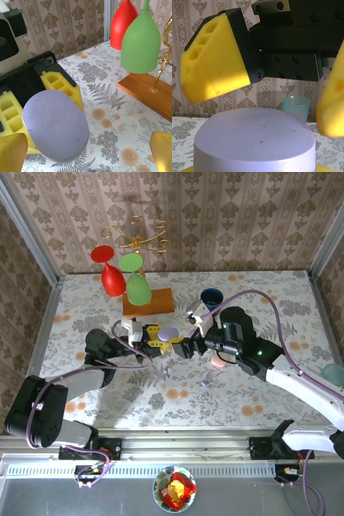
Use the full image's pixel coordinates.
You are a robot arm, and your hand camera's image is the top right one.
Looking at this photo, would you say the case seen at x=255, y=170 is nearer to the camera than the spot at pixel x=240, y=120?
yep

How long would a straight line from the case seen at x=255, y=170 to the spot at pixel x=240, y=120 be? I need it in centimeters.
about 2.9 centimeters

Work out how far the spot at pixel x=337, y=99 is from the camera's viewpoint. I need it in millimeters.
about 80 millimeters

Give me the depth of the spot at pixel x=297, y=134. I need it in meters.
about 0.071 meters

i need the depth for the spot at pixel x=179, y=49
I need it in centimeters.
about 76.8 centimeters

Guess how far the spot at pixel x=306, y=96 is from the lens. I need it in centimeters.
about 76.2 centimeters

